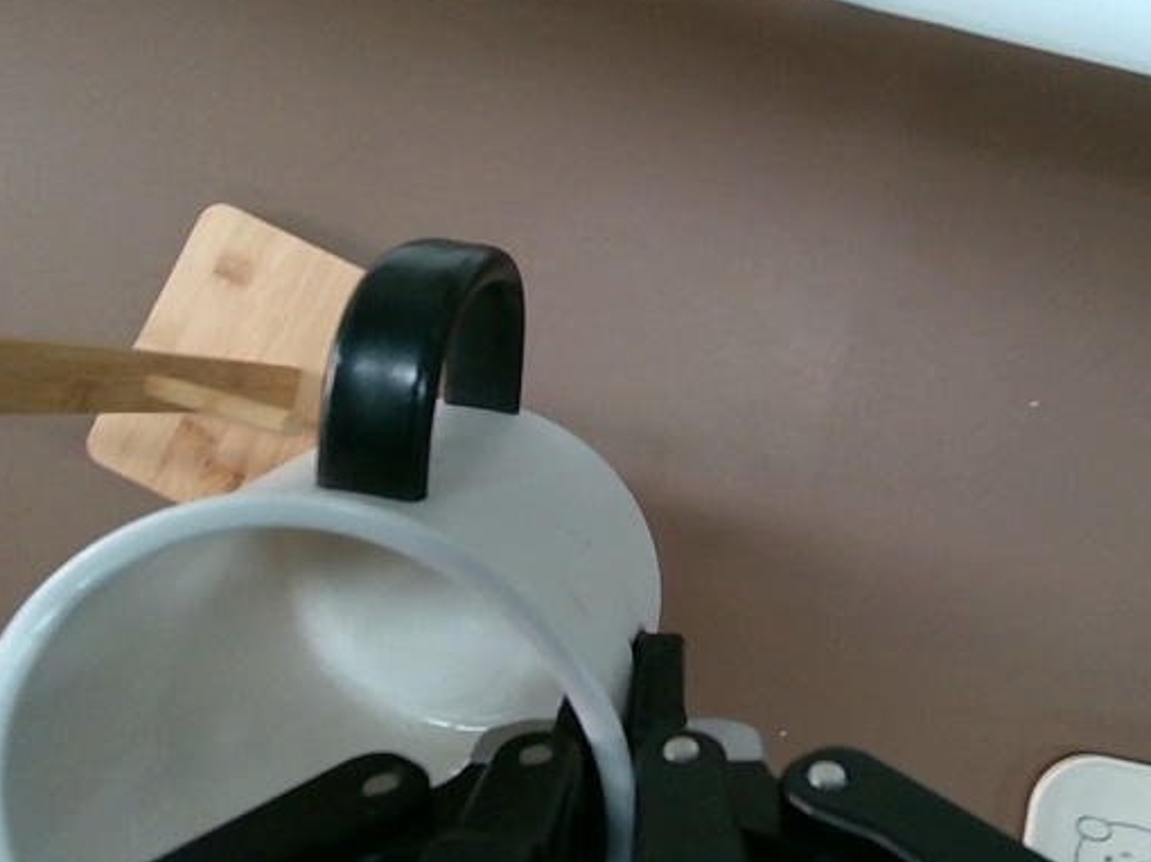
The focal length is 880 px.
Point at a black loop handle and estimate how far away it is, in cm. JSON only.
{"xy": [438, 310], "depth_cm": 12.5}
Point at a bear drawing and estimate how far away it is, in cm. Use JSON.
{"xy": [1120, 854], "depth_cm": 45.7}
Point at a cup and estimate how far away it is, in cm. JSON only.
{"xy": [407, 592], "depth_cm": 19.3}
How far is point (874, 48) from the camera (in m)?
0.49
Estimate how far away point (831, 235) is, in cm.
48.5
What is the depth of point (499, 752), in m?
0.12
